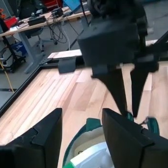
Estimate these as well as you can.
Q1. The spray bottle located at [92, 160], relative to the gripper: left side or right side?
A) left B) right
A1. B

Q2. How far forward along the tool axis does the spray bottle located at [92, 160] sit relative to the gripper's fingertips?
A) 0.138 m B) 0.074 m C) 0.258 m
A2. B

